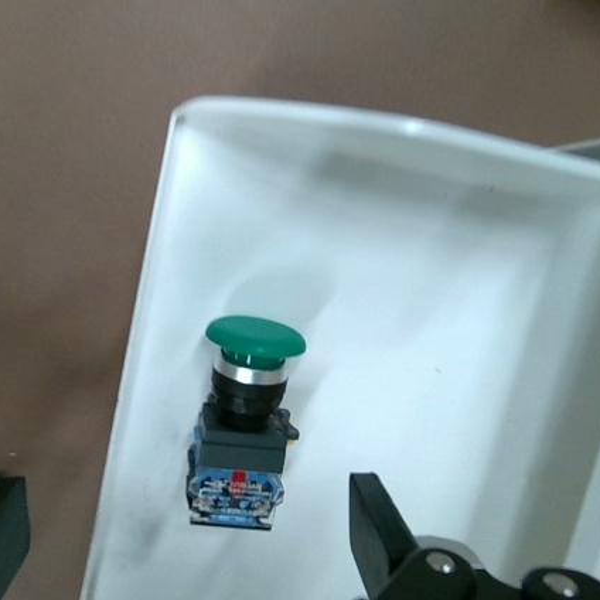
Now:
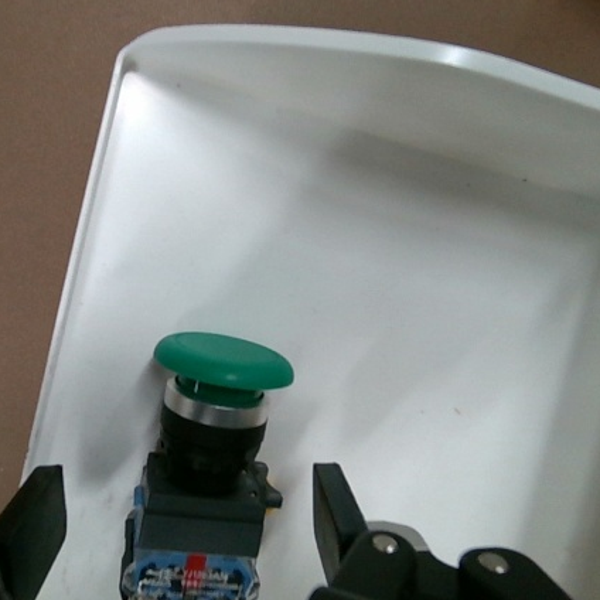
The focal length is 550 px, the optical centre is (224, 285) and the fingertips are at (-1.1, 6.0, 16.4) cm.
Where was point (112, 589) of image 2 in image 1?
[180, 496]
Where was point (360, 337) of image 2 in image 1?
[361, 315]
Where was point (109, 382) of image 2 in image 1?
[174, 351]
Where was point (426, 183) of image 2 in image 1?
[413, 196]
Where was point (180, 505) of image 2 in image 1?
[227, 438]
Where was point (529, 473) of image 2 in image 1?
[497, 414]
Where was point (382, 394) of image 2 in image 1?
[379, 357]
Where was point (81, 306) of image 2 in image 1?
[152, 298]
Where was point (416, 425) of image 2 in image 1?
[406, 380]
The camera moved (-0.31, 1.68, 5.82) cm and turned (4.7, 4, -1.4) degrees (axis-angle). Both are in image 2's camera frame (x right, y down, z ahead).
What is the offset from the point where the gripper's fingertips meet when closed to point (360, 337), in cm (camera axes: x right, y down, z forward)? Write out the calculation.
Same point in image 1: (361, 315)
Lens distortion: small
Corrected for the turn = (361, 315) rotated by (-4.7, -4, 1.4) degrees = (320, 363)
Shift in x = 320 - 360 = -40 px
Pixels from centre = 320 - 224 = 96 px
Depth = (focal length * move right - pixels from centre * move ahead) / shift = (550 * (-0.31) - 96 * 5.82) / (-40) = (-170.5 - 558.72) / (-40) = -729.22 / (-40) = 18.2 cm
Right of the camera = (x - centre x) * depth / focal length = (360 - 224) * 18.2 / 550 = 4.5 cm
Down from the camera = (y - centre y) * depth / focal length = (337 - 285) * 18.2 / 550 = 1.7 cm
Offset = (right, down, depth) - fingertips = (4.5, 1.7, 18.2) - (-1.1, 6.0, 16.4) = (5.6, -4.3, 1.8) cm
Would closing now pinch that exact spot? no
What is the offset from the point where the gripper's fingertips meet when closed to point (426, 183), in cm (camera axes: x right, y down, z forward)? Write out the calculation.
Same point in image 1: (413, 196)
Lens distortion: small
Corrected for the turn = (413, 196) rotated by (-4.7, -4, 1.4) degrees = (371, 247)
Shift in y = 247 - 183 = 64 px
Pixels from centre = 247 - 285 = -38 px
Depth = (focal length * move down - pixels from centre * move ahead) / shift = (550 * 1.68 - (-38) * 5.82) / 64 = (924 - (-221.16)) / 64 = 1145.16 / 64 = 17.9 cm
Right of the camera = (x - centre x) * depth / focal length = (426 - 224) * 17.9 / 550 = 6.6 cm
Down from the camera = (y - centre y) * depth / focal length = (183 - 285) * 17.9 / 550 = -3.3 cm
Offset = (right, down, depth) - fingertips = (6.6, -3.3, 17.9) - (-1.1, 6.0, 16.4) = (7.7, -9.3, 1.5) cm
Would closing now pinch that exact spot? no
